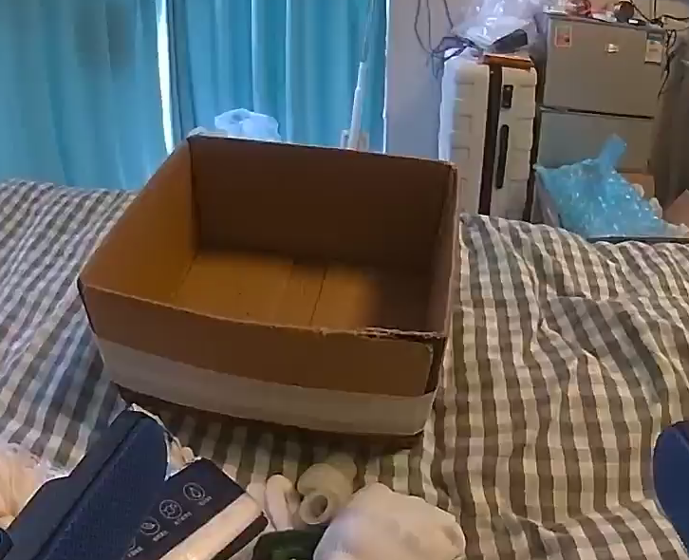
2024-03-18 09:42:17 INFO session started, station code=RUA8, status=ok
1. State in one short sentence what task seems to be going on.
Items lying on the bed seem about to be packed into the empty box.
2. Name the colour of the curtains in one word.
Blue
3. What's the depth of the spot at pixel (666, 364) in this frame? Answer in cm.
36 centimetres.
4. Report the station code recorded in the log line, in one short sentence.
The station code is RUA8.
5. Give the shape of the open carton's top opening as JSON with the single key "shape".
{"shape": "rectangular"}
